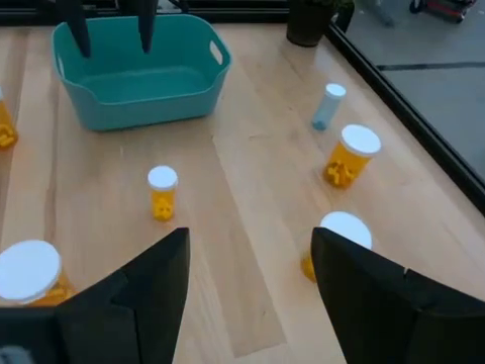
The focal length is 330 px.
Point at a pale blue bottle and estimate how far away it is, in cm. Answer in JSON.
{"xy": [334, 90], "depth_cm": 42.3}
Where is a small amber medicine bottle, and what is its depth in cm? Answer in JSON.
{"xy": [27, 278], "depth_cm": 22.5}
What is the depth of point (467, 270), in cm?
34.6
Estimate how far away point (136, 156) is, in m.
0.391
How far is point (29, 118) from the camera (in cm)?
40.7
